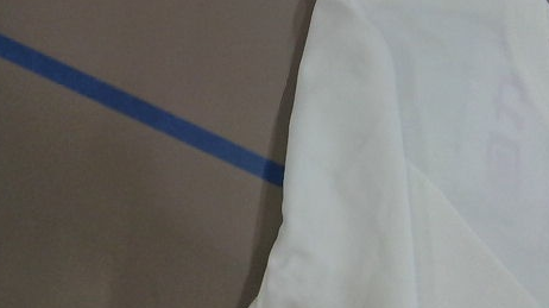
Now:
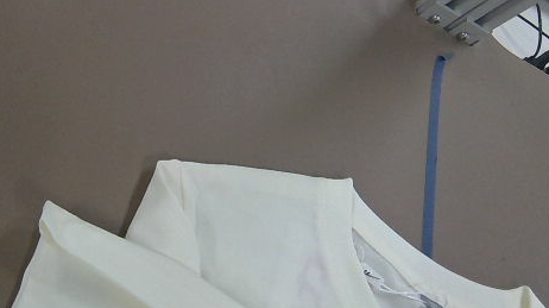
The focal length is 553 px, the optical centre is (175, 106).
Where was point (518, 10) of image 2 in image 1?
out of view
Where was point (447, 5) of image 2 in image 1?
out of view
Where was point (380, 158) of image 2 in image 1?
out of view
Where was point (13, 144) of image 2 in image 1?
out of view
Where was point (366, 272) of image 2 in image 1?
out of view
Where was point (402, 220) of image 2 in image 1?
out of view
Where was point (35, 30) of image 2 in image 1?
out of view
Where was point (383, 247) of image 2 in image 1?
out of view
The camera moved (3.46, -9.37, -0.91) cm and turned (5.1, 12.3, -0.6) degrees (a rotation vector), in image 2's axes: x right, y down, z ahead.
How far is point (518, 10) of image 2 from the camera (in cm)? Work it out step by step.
Match in image 1: out of view, so can't triangulate
Estimated depth ≈ 45.2 cm
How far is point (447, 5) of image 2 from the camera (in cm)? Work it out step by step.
Match in image 1: out of view, so can't triangulate
Estimated depth ≈ 47.2 cm
